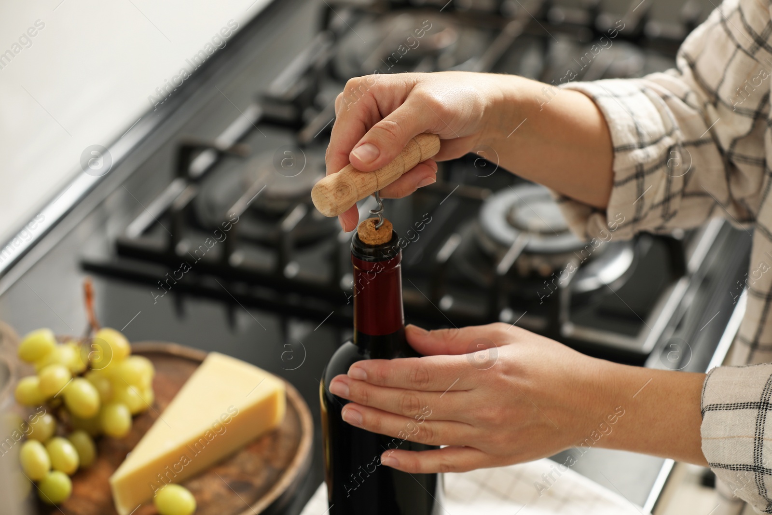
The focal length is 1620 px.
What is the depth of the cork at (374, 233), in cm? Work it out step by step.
Endpoints: (357, 231), (392, 231)
True size ≈ 2.1 cm
Apparent size = 392 − 357 = 35 px
Distance = focal length × true size ÷ apparent size = 1620 × 2.1 ÷ 35 = 97.2 cm
